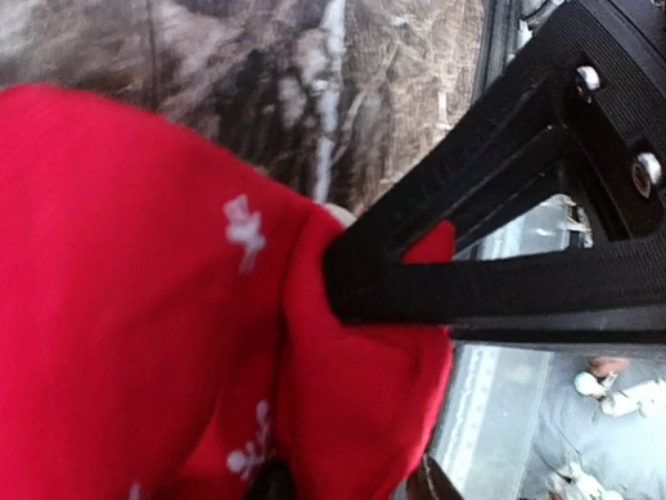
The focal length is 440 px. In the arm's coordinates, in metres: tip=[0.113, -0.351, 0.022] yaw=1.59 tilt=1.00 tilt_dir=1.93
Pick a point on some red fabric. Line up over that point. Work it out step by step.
Red fabric: pixel (143, 339)
Going straight down, the gripper lands at: (325, 465)
Error right in the image ~ -0.039 m
Error up in the image ~ 0.044 m
Image right, in the arm's axes = (cos(yaw), sin(yaw)) = (cos(1.59), sin(1.59)) = (-0.019, 1.000)
Image up, in the arm's axes = (-sin(yaw), cos(yaw)) = (-1.000, -0.019)
Move = error right * image right + error up * image up = -0.039 * (-0.019, 1.000) + 0.044 * (-1.000, -0.019) = (-0.043, -0.040) m
Goal = tip + move = (0.113, -0.351) + (-0.043, -0.040) = (0.070, -0.391) m
Distance to move = sqrt((-0.043)**2 + (-0.040)**2) = 0.059 m
Lined up before the move (within 0.02 m)? 0.059 >= 0.02, so no
